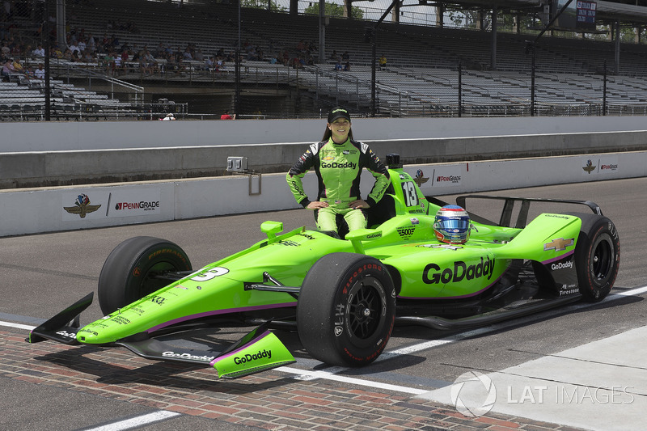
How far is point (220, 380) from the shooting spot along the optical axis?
5633mm

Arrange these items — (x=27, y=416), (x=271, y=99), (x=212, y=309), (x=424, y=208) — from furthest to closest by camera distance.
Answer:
(x=271, y=99)
(x=424, y=208)
(x=212, y=309)
(x=27, y=416)

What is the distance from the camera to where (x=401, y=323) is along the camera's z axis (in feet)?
21.5

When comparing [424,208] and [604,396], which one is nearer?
[604,396]

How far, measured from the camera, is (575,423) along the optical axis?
459cm

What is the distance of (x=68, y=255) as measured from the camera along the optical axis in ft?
36.7

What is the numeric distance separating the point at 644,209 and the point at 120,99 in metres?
15.1

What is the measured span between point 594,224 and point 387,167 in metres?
2.08

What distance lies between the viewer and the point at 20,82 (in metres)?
20.9

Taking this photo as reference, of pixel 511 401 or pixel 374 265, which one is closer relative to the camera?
pixel 511 401

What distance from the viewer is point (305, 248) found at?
259 inches

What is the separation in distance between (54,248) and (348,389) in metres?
7.62

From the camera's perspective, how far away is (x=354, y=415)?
15.8 feet

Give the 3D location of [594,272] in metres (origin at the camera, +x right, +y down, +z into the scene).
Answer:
(2.67, 0.57, 8.24)

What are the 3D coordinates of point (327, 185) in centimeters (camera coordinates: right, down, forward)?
(3, -28, 785)

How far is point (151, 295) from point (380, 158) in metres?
14.0

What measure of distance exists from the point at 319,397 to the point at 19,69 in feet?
62.4

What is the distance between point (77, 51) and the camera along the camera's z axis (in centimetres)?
2608

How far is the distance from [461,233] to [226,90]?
22537mm

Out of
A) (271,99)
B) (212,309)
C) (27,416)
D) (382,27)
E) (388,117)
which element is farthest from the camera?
(382,27)

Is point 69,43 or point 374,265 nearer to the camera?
point 374,265

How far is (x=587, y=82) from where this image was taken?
47562 millimetres

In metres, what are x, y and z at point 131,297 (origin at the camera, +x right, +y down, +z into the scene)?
(-1.53, 0.66, 6.67)
